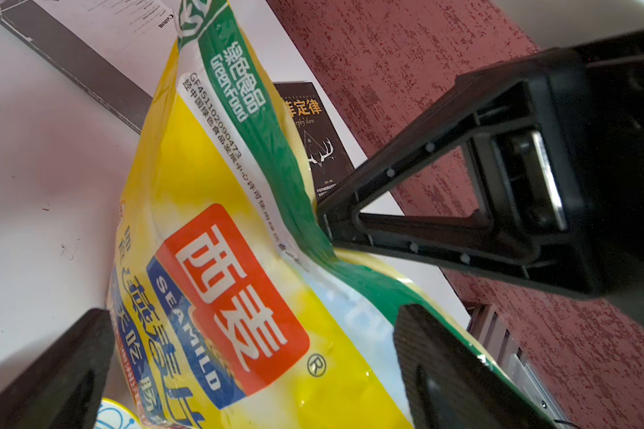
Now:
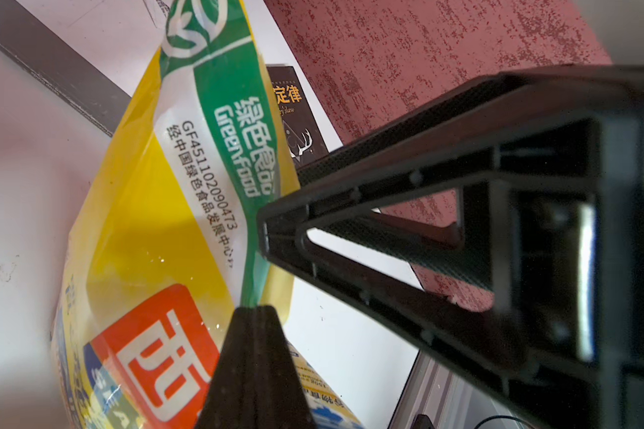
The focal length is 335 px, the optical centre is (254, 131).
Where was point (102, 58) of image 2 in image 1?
[143, 78]
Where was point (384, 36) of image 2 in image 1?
[397, 49]
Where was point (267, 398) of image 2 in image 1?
on the gripper
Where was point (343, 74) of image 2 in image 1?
[361, 88]
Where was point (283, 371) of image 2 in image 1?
on the gripper
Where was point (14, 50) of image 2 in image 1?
[74, 74]
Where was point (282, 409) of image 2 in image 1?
on the gripper
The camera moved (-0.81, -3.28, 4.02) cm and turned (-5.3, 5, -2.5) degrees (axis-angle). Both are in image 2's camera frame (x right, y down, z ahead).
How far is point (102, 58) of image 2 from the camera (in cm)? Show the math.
In image 1: (143, 78)
Lens distortion: small
Without the rotation = (143, 78) rotated by (5.3, -5, 2.5) degrees = (110, 38)
Shift in y = 38 - 58 = -20 px
Pixels from centre = 38 - 131 = -93 px
Depth = (focal length * move down - pixels from centre * move ahead) / shift = (335 * (-3.28) - (-93) * 4.02) / (-20) = (-1098.8 - (-373.86)) / (-20) = -724.94 / (-20) = 36.2 cm
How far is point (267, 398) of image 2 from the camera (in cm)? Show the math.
In image 1: it moves with the camera, so can't triangulate
Depth by eye ~ 6.3 cm
